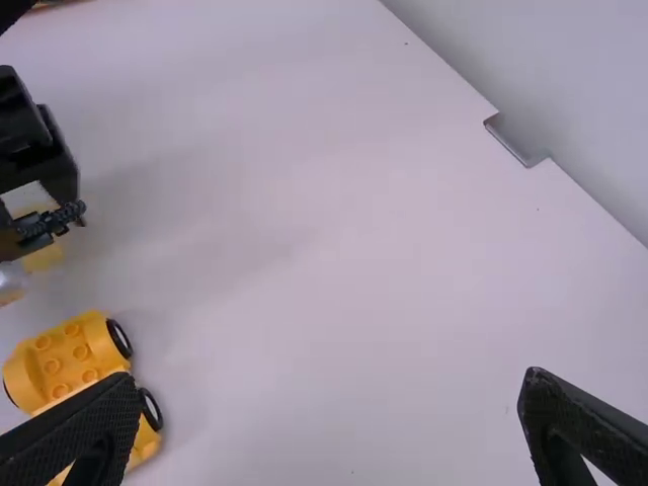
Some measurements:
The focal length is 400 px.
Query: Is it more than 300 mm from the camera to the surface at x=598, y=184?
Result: Yes.
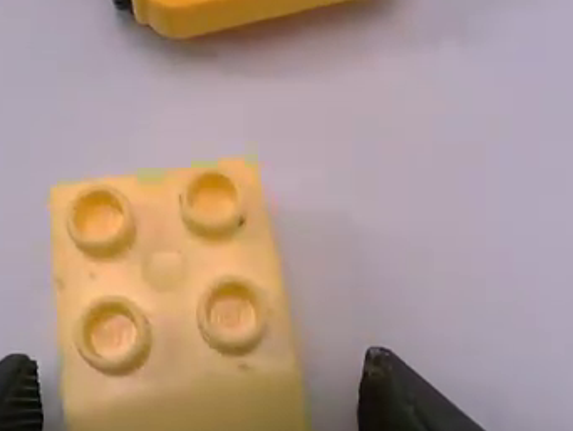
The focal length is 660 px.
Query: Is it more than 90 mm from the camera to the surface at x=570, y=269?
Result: Yes.
